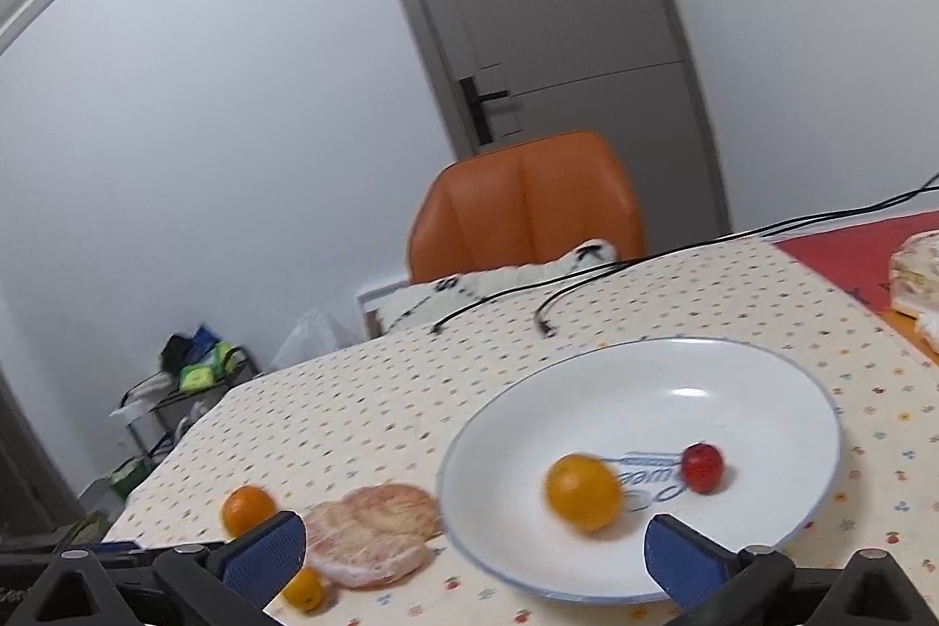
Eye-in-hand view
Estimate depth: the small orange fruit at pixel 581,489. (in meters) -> 0.242
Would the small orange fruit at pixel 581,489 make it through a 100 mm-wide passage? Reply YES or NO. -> YES.
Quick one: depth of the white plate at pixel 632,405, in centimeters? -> 32.3
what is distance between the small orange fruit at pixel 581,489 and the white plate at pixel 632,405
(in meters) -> 0.102
